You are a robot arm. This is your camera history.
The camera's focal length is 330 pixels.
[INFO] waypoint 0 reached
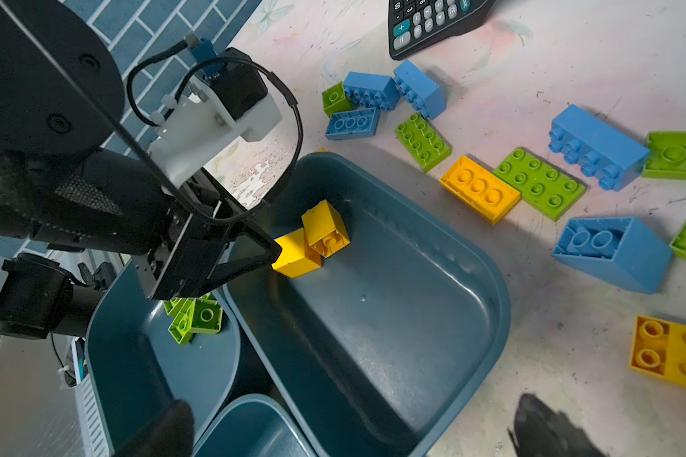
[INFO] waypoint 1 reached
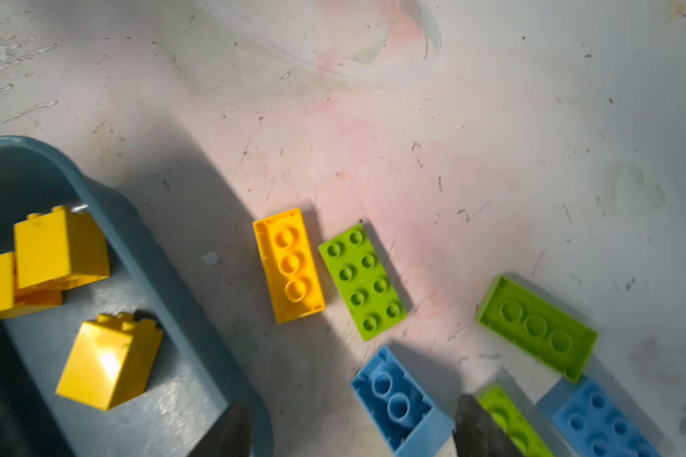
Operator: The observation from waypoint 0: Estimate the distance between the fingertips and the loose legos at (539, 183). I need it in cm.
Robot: Roughly 24.9 cm.
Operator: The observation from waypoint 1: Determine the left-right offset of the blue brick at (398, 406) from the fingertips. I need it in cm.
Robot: 3.2 cm right, roughly.
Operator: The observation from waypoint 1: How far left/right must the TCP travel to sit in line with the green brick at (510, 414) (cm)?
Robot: Approximately 9.8 cm right.
